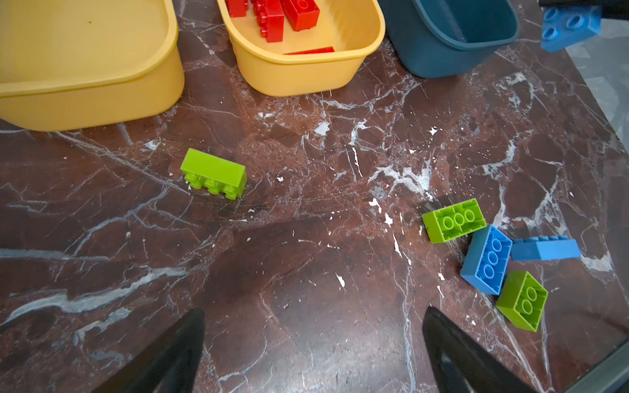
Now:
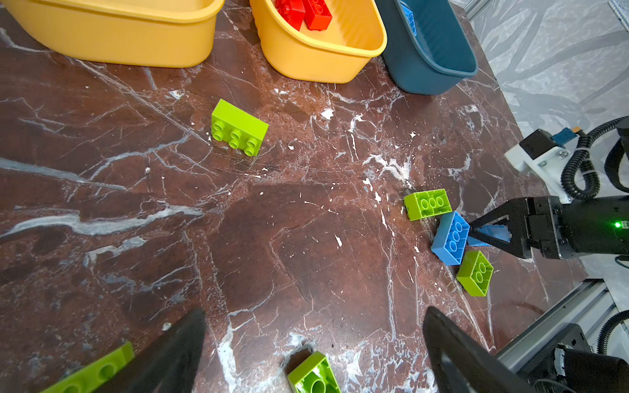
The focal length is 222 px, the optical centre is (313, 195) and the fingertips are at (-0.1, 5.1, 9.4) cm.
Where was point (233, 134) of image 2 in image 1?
[206, 184]
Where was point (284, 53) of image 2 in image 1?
[260, 75]
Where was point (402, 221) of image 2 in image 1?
[421, 244]
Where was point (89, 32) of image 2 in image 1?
[48, 109]
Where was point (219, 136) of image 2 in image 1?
[195, 185]
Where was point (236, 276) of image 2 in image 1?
[225, 337]
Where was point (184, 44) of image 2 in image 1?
[149, 93]
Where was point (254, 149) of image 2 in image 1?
[234, 193]
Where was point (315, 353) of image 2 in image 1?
out of view
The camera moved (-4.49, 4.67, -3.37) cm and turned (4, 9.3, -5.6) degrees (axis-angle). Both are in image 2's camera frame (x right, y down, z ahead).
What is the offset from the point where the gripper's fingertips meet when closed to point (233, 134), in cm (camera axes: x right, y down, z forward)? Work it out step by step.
Same point in image 1: (206, 184)
Lens distortion: small
Without the rotation = (206, 184) rotated by (-4, -9.3, 5.6) degrees = (159, 186)
Shift in x = 159 - 233 = -74 px
Pixels from centre = 159 - 313 = -154 px
Depth = (focal length * move right - pixels from centre * move ahead) / shift = (222 * (-4.49) - (-154) * (-3.37)) / (-74) = (-996.78 - 518.98) / (-74) = -1515.76 / (-74) = 20.5 cm
Right of the camera ~ -7.4 cm
Down from the camera ~ -5.3 cm
Offset = (right, down, depth) - fingertips = (-7.4, -5.3, 20.5) - (-0.1, 5.1, 9.4) = (-7.3, -10.4, 11.1) cm
Between the fingers? no
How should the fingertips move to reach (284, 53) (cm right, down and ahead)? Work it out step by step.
Same point in image 1: (260, 75)
Lens distortion: small
Without the rotation = (260, 75) rotated by (-4, -9.3, 5.6) degrees = (234, 83)
Shift in x = 234 - 284 = -50 px
Pixels from centre = 234 - 313 = -79 px
Depth = (focal length * move right - pixels from centre * move ahead) / shift = (222 * (-4.49) - (-79) * (-3.37)) / (-50) = (-996.78 - 266.23) / (-50) = -1263.01 / (-50) = 25.3 cm
Right of the camera ~ -3.3 cm
Down from the camera ~ -15.2 cm
Offset = (right, down, depth) - fingertips = (-3.3, -15.2, 25.3) - (-0.1, 5.1, 9.4) = (-3.2, -20.3, 15.9) cm
Between the fingers? no
